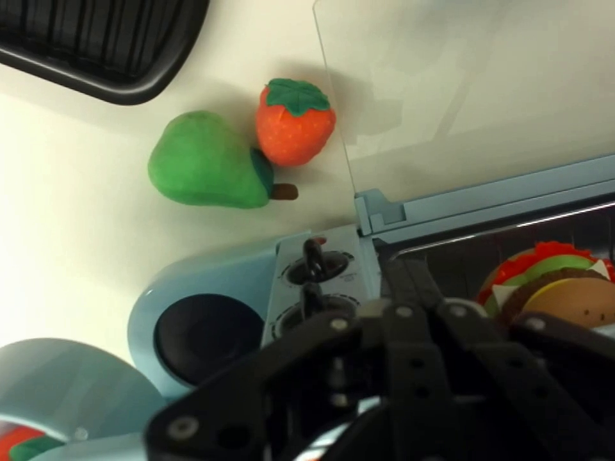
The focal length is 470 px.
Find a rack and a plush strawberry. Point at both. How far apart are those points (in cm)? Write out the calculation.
Rack: at (108, 47), depth ≈ 31.6 cm
Plush strawberry: at (293, 116), depth ≈ 28.5 cm
Difference in the image plane ≈ 13.7 cm
Depth difference = 31.6 − 28.5 = 3.1 cm
Straight-line distance = √(difference in the image plane² + depth difference²) = √(13.7² + 3.1²) = 14.0 cm
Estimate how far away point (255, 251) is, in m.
0.338
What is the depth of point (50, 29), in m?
0.311
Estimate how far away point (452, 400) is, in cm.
8.8
